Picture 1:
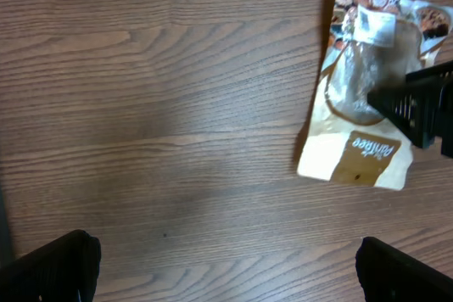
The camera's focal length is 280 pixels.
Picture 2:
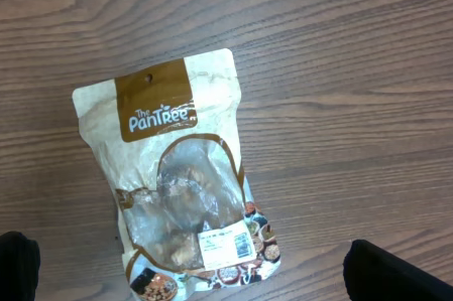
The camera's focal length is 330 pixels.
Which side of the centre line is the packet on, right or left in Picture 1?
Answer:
Right
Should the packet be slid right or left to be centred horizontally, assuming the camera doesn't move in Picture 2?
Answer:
Right
